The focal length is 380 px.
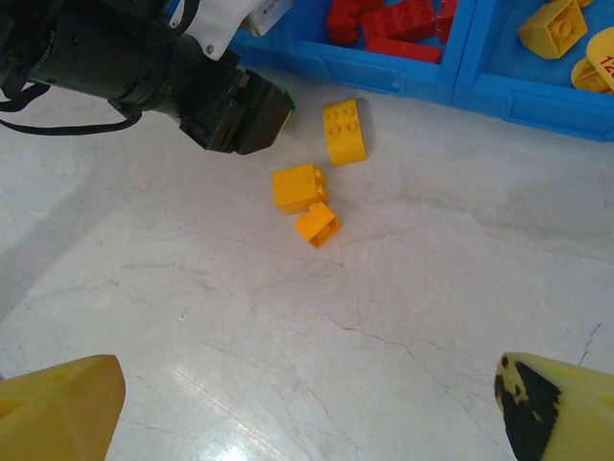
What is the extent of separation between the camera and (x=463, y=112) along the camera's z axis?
13.00 inches

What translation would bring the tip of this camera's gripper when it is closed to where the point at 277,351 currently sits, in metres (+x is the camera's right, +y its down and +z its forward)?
(-0.023, 0.069, 0.233)

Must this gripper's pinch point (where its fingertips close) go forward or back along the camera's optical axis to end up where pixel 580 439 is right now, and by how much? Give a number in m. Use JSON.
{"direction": "back", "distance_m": 0.027}

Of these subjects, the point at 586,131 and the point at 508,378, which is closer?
the point at 508,378

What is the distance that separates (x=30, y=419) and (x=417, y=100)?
355mm

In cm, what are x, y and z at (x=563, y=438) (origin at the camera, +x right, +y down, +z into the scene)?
(4.9, 3.9, 7.0)

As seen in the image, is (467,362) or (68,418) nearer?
(68,418)

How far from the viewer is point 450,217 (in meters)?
0.312

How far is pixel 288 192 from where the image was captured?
0.325 m

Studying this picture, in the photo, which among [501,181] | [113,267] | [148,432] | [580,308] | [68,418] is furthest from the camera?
[113,267]

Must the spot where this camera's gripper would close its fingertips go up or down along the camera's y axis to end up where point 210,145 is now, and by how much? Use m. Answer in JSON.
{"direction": "up", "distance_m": 0.098}

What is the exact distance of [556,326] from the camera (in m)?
0.272

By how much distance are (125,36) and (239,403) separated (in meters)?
0.286

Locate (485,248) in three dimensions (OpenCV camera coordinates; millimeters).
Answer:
(146, 13, 299)

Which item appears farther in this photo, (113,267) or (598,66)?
(113,267)

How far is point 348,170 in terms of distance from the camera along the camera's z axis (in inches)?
13.70

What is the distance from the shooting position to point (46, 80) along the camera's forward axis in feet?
0.644

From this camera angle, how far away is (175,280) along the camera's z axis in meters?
0.372

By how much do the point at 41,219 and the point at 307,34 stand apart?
370 mm

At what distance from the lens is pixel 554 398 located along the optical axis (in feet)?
0.237

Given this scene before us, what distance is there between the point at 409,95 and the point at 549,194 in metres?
0.139

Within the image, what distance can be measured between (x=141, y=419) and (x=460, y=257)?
1.046 feet

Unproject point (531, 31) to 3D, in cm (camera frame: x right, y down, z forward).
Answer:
(18.9, -16.5, 30.6)

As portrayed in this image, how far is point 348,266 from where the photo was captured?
327 millimetres

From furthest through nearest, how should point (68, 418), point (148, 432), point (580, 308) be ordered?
point (148, 432), point (580, 308), point (68, 418)

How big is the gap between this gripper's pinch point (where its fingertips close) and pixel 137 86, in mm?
212
